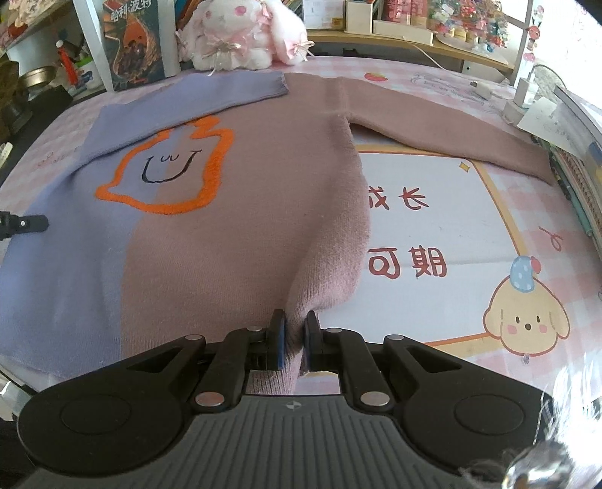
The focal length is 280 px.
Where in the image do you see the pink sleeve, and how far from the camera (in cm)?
(444, 127), 27.5 cm

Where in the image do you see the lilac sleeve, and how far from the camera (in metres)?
(196, 94), 0.324 metres

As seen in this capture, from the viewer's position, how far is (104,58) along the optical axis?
1.306ft

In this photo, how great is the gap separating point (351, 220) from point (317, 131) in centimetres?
13.4

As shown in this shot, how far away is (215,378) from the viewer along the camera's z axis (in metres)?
0.064

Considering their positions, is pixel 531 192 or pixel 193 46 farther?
pixel 193 46

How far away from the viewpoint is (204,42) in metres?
0.371

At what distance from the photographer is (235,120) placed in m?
0.291

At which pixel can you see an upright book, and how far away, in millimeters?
(134, 45), 370 millimeters

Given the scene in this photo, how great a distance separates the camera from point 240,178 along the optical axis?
236mm

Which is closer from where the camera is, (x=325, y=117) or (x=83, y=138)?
(x=325, y=117)

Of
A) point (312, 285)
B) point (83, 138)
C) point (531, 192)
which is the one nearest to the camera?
point (312, 285)

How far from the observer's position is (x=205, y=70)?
0.418 metres

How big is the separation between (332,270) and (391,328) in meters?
0.057

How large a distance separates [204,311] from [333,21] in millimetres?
572

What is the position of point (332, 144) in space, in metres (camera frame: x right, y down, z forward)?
(0.038, -0.101, 0.250)

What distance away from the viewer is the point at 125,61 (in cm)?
39.7

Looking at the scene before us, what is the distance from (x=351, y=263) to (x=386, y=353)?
8.0 cm

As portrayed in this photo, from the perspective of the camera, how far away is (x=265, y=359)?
0.090 m

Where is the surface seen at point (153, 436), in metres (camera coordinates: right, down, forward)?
(-0.027, 0.036, 0.041)
